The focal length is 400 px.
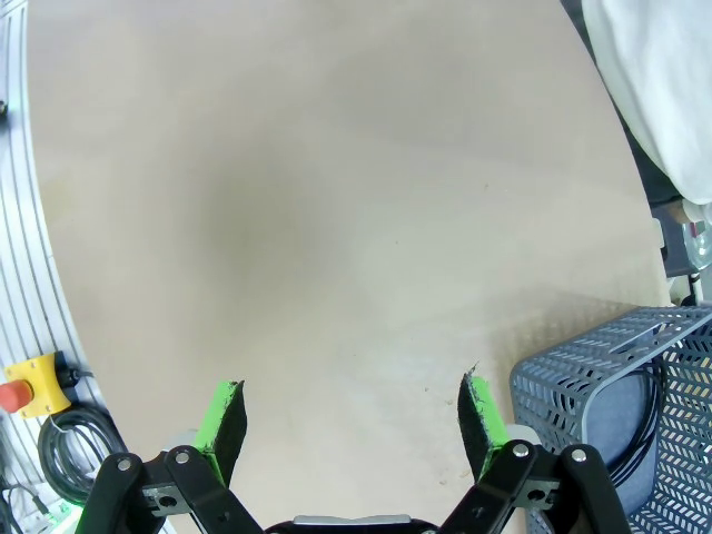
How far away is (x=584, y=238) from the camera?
358mm

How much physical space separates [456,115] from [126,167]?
0.298 meters

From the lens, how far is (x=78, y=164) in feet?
0.972

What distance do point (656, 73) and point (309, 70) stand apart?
1.143 feet

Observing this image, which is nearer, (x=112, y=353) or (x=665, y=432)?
(x=112, y=353)

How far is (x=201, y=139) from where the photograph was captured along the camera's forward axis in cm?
31.1

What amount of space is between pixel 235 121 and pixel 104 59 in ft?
0.536

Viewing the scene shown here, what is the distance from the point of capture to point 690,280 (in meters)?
0.980

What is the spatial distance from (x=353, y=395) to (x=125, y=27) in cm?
41.5

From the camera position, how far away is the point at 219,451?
0.098 m

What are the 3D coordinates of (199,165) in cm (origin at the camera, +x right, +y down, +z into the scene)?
(-13.1, -9.2, 31.2)

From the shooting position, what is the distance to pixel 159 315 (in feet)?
1.015

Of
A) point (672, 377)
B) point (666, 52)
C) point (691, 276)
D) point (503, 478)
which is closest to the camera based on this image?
point (503, 478)

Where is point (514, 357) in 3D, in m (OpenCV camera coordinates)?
(0.147, 0.076, 0.350)

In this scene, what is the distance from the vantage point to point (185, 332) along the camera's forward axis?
312mm

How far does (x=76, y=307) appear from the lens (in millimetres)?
299

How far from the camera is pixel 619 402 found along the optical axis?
0.366 meters

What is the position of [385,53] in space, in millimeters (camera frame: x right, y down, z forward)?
(26, -202, 329)

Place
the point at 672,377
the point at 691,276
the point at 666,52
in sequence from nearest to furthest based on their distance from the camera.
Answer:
the point at 666,52, the point at 672,377, the point at 691,276

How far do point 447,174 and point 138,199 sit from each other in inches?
10.57

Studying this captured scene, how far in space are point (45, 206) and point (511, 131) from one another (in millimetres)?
445

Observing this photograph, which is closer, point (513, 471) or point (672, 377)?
point (513, 471)
